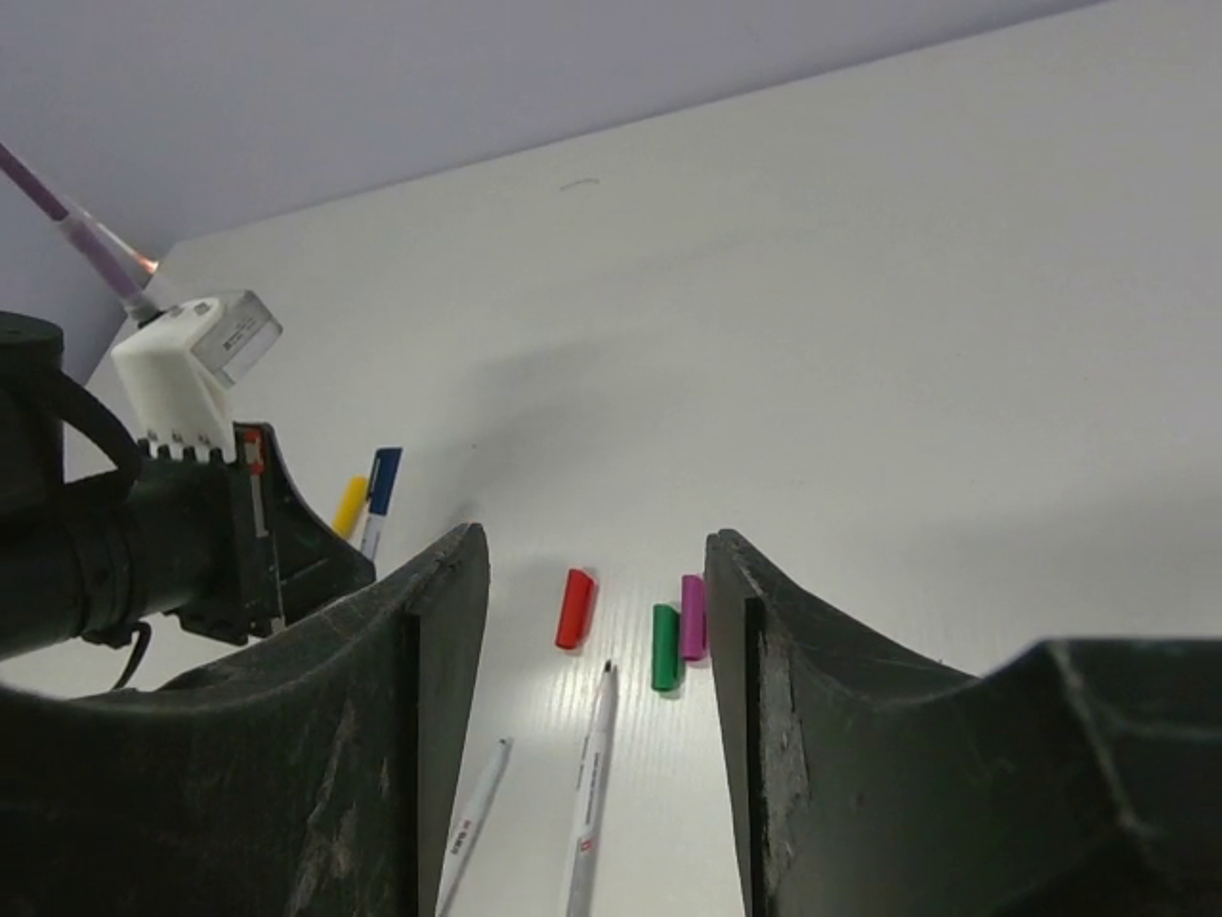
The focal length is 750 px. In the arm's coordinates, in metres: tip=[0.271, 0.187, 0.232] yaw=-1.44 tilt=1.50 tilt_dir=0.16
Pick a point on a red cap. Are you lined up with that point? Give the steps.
Red cap: pixel (579, 591)
Spot straight below the gripper: (810, 775)
Gap right in the image ≈ -0.105 m
Gap up in the image ≈ 0.098 m
Image right, in the arm's axes = (cos(yaw), sin(yaw)) = (cos(-1.44), sin(-1.44)) = (0.130, -0.991)
Image up, in the arm's axes = (-sin(yaw), cos(yaw)) = (0.991, 0.130)
Move = gap right * image right + gap up * image up = -0.105 * (0.130, -0.991) + 0.098 * (0.991, 0.130) = (0.083, 0.117) m
Goal = tip + move = (0.271, 0.187) + (0.083, 0.117) = (0.354, 0.304) m
Length of the move = sqrt(0.083^2 + 0.117^2) = 0.143 m
Lined up (within 0.02 m)? 0.143 >= 0.02, so no
